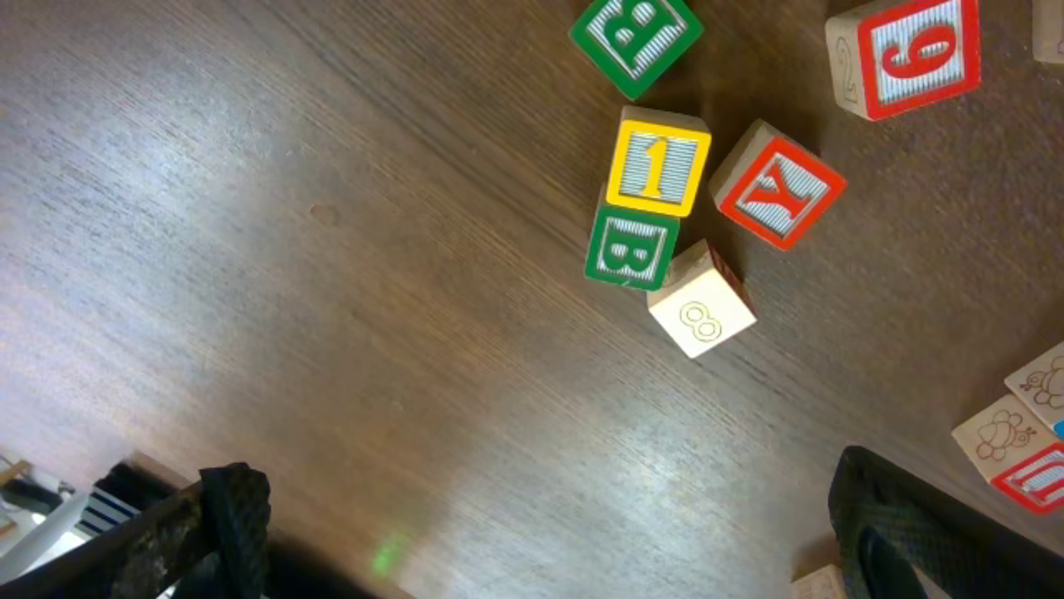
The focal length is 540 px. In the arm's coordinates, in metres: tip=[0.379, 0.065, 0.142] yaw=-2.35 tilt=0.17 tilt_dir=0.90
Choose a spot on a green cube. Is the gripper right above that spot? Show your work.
Green cube: at (634, 235)
Going straight down, the gripper lands at: (584, 243)
Error right in the image ≈ 0.018 m
Error up in the image ≈ 0.005 m
Image right, in the arm's axes = (cos(yaw), sin(yaw)) = (cos(-2.35), sin(-2.35)) = (-0.703, -0.711)
Image up, in the arm's axes = (-sin(yaw), cos(yaw)) = (0.711, -0.703)
Move = error right × image right + error up × image up = 0.018 × (-0.703, -0.711) + 0.005 × (0.711, -0.703) = (-0.009, -0.016) m
Goal = tip + move = (0.379, 0.065) + (-0.009, -0.016) = (0.370, 0.049) m
Distance to move = √((-0.009)² + (-0.016)²) = 0.018 m
Lined up (within 0.02 m)? 0.018 < 0.02, so yes
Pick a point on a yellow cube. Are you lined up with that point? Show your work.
Yellow cube: at (662, 138)
Going straight down, the gripper lands at: (584, 243)
Error right in the image ≈ 0.024 m
Error up in the image ≈ 0.040 m
Image right, in the arm's axes = (cos(yaw), sin(yaw)) = (cos(-2.35), sin(-2.35)) = (-0.703, -0.711)
Image up, in the arm's axes = (-sin(yaw), cos(yaw)) = (0.711, -0.703)
Move = error right × image right + error up × image up = 0.024 × (-0.703, -0.711) + 0.040 × (0.711, -0.703) = (0.012, -0.045) m
Goal = tip + move = (0.379, 0.065) + (0.012, -0.045) = (0.391, 0.020) m
Distance to move = √(0.012² + (-0.045)²) = 0.047 m
Lined up (within 0.02 m)? 0.047 ≥ 0.02, so no
